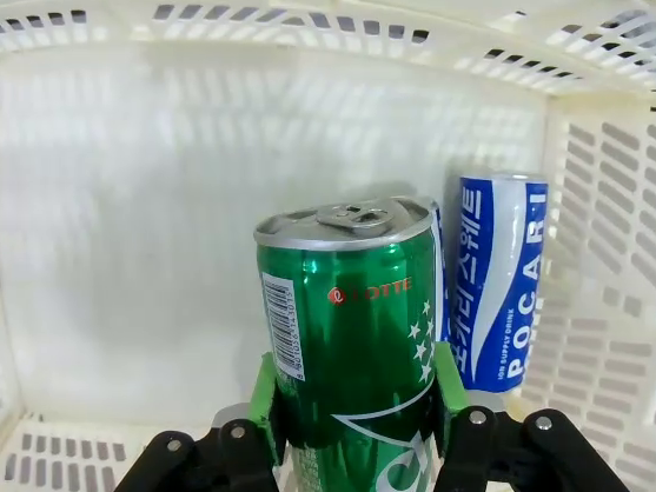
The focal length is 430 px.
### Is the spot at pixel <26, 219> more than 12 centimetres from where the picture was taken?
yes

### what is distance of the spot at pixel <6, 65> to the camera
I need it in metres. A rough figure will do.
Approximately 0.18 metres.

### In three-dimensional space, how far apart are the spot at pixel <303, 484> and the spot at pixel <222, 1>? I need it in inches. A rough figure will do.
approx 7 inches

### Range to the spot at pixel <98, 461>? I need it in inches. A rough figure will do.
8 inches or so.

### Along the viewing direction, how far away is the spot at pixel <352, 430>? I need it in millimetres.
Around 109 millimetres.

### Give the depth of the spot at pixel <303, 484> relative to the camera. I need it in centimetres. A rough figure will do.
Around 13 centimetres.

